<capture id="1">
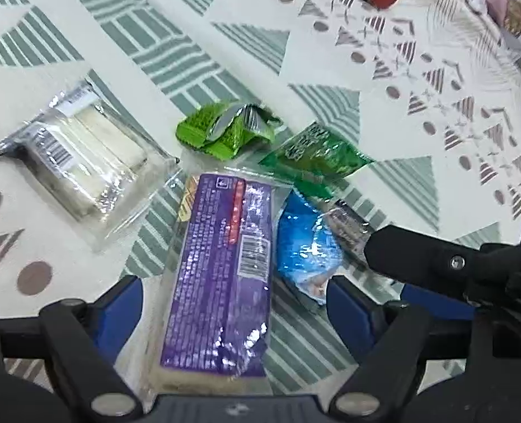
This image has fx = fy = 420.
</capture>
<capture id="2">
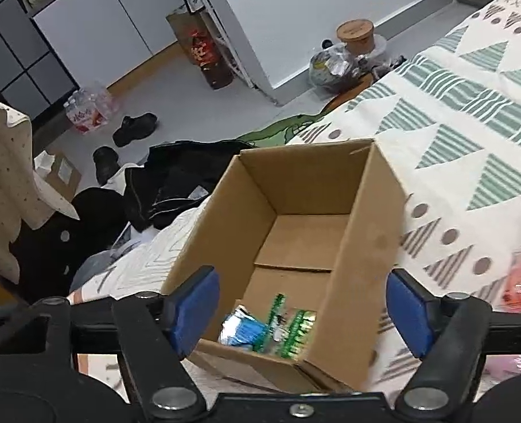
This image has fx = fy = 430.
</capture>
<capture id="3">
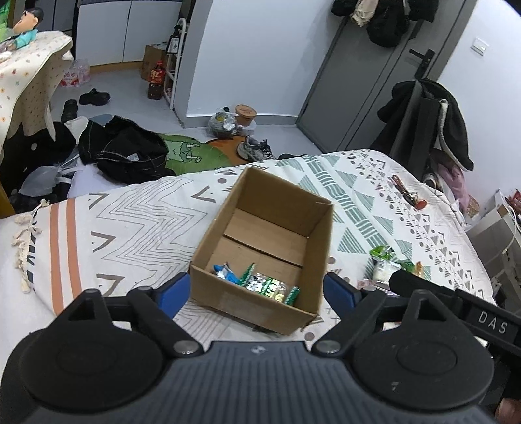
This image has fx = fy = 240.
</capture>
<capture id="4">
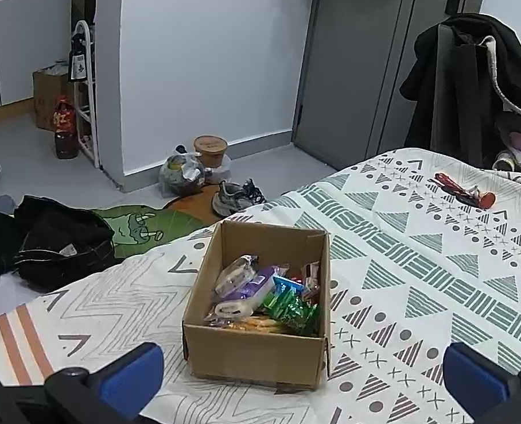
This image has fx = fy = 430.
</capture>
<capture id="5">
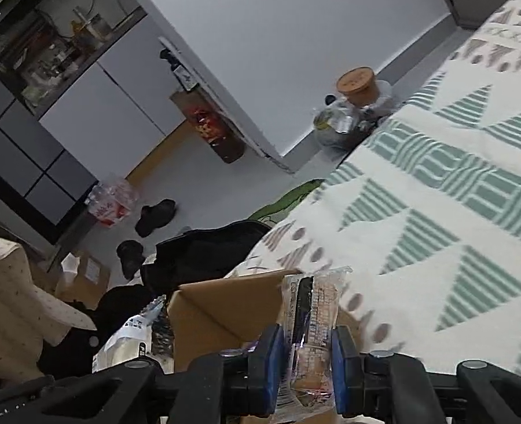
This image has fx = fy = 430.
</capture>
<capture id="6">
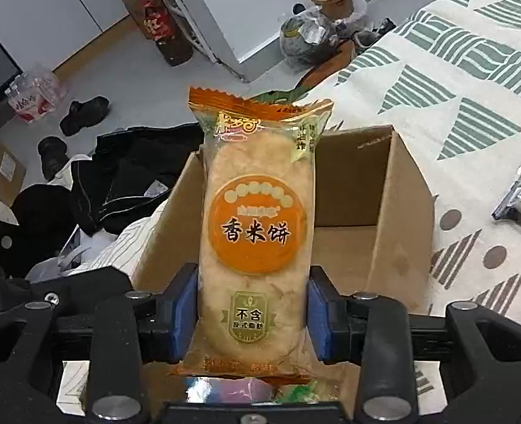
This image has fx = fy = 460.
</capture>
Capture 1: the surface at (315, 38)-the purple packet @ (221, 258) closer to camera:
the purple packet @ (221, 258)
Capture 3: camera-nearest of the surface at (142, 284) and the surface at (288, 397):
the surface at (288, 397)
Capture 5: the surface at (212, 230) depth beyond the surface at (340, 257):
31.8 in
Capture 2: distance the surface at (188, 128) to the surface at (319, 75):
24.9 in
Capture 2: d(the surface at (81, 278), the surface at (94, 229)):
6.7 in
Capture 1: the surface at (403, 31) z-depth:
17.6 in
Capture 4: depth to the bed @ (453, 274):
26.3 in
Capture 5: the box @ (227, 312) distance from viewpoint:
15.5 in
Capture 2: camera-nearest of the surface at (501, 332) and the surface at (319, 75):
the surface at (501, 332)
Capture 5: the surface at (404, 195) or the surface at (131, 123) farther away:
the surface at (131, 123)
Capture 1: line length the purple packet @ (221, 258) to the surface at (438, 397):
5.3 in
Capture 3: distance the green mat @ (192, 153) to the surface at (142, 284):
41.3 in
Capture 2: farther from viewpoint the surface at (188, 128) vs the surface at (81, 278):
the surface at (188, 128)
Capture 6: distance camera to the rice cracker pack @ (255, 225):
5.0 in
